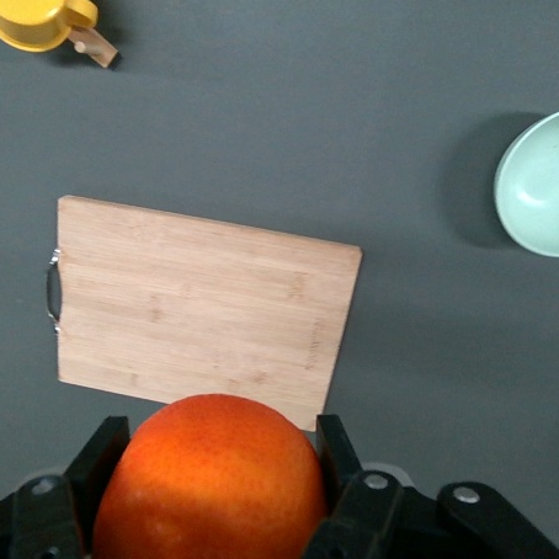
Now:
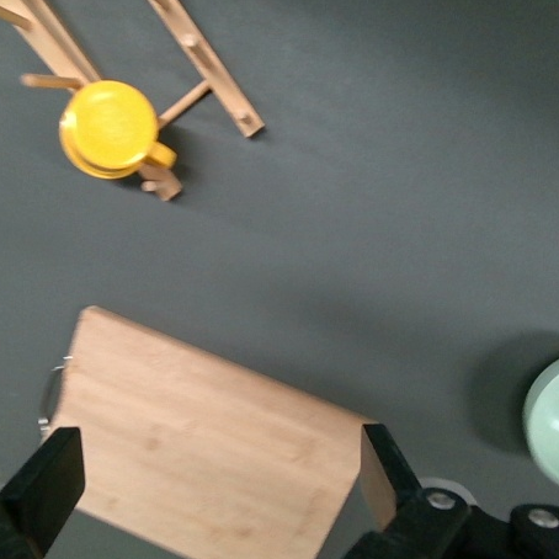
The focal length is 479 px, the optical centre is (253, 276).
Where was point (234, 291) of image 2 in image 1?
[194, 146]
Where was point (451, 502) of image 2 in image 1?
on the gripper
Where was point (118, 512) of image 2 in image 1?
[141, 386]
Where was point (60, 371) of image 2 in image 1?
[55, 265]
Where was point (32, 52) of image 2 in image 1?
out of view
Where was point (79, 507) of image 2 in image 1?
[105, 390]
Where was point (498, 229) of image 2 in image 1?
[438, 16]
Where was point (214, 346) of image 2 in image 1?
[189, 207]
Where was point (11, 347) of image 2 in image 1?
[4, 255]
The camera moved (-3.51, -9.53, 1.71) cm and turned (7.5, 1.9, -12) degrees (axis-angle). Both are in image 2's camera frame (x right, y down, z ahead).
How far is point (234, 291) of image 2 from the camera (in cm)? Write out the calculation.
In image 1: (194, 146)
Lens distortion: small
Corrected for the turn = (194, 146) rotated by (-7.5, -1.9, 12) degrees = (201, 200)
Disparity in y = 200 − 291 = -91 px
Pixels from centre = 200 − 276 = -76 px
Depth = (focal length × move down − pixels from centre × move ahead) ÷ disparity = (479 × (-9.53) − (-76) × 1.71) ÷ (-91) = (-4564.87 − (-129.96)) ÷ (-91) = -4434.91 ÷ (-91) = 48.7 cm
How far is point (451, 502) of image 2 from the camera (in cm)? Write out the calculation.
In image 1: it moves with the camera, so can't triangulate
Estimated depth ≈ 10.3 cm
